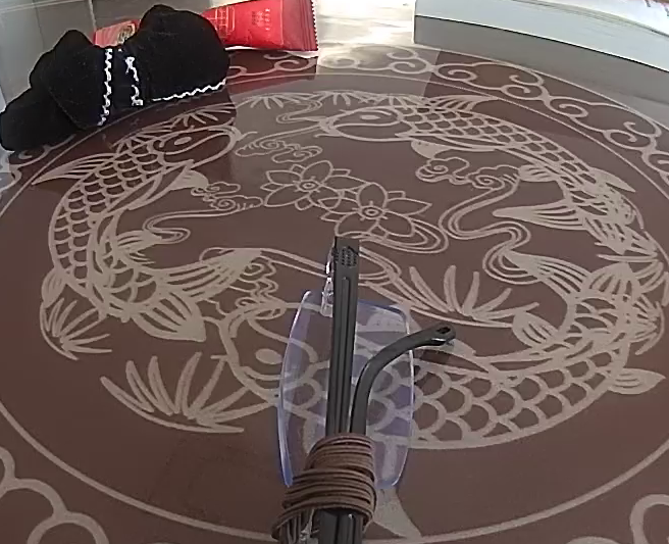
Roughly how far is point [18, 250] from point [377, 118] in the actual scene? 14.7 cm
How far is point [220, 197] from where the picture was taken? 21.3 cm
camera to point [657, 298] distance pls 17.0 cm
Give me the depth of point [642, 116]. 27.2 cm
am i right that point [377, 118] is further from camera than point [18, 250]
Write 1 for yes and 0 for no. 1
